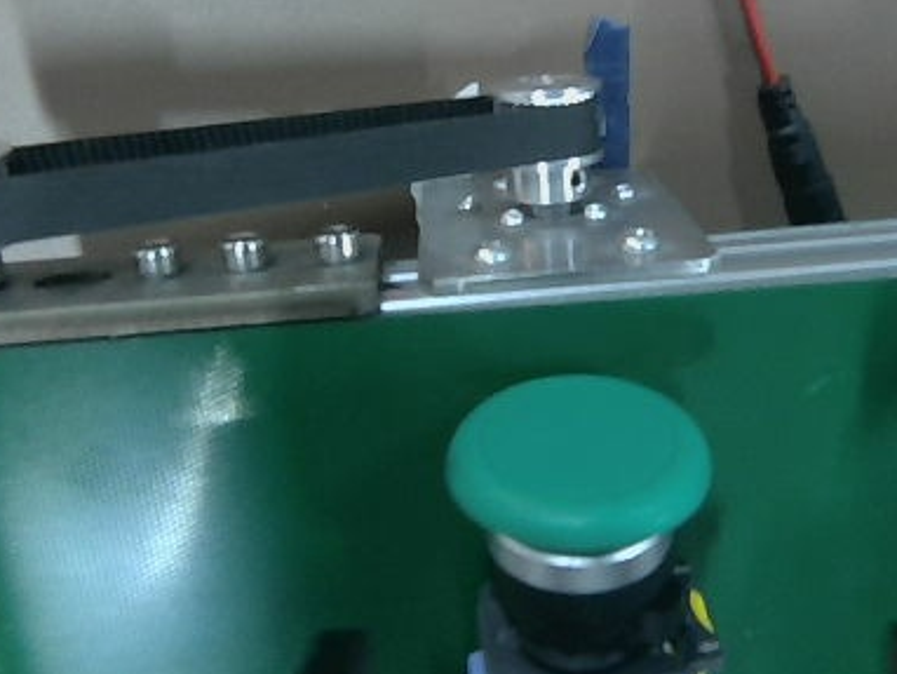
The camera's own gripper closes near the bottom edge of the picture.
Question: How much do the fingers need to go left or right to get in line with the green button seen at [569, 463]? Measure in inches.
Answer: 0.3 left

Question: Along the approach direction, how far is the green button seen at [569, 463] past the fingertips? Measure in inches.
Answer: 0.2

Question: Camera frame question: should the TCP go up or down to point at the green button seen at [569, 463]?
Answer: up

